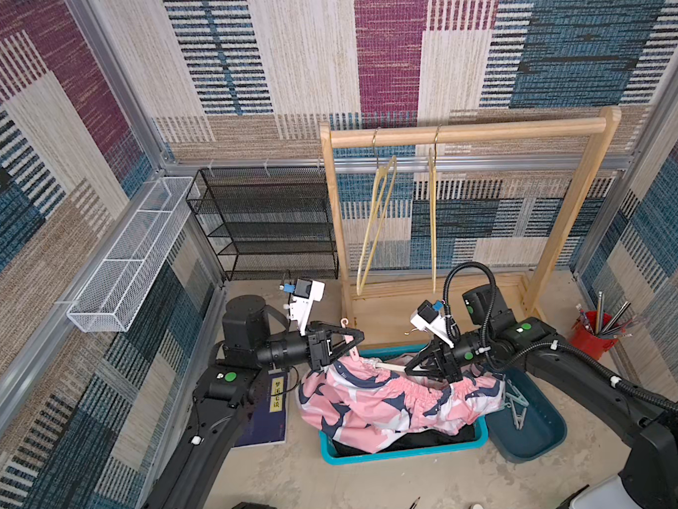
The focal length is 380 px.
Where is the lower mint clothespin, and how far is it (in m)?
(516, 394), 0.941 m
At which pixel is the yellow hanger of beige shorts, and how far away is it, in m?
(375, 224), 1.135 m
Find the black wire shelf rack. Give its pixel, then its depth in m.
(262, 223), 1.116 m
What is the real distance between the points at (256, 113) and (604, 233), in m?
1.01
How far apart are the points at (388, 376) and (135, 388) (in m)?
0.58
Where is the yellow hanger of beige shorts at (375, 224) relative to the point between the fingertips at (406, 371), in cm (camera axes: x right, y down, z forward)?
-7.1, -37.8, 40.0
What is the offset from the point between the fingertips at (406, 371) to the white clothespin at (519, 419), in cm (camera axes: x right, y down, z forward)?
28.0, 14.3, 16.3
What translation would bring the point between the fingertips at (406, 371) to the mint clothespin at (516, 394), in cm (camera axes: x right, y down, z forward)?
28.7, 9.4, 20.5
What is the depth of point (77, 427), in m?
0.70
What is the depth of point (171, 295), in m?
1.00
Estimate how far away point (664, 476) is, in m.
0.43
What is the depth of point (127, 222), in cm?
79.5
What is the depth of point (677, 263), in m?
0.85
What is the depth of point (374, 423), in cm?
74.0
